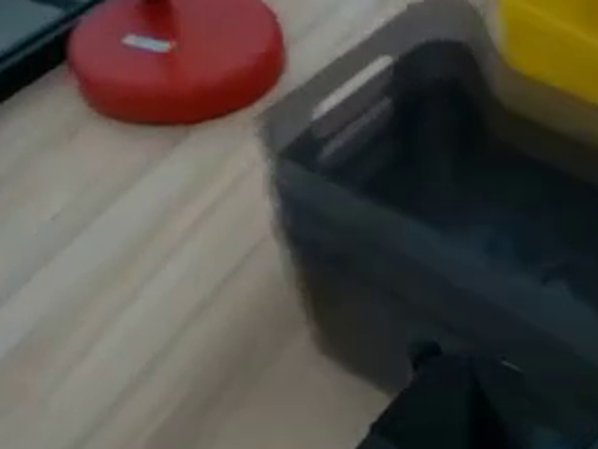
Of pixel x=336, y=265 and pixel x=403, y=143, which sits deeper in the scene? Pixel x=403, y=143
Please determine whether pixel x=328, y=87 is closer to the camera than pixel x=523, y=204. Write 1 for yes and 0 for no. 1
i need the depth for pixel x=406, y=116 35.8 cm
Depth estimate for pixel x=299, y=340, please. 35.1 cm
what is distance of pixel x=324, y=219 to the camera 26.0 cm
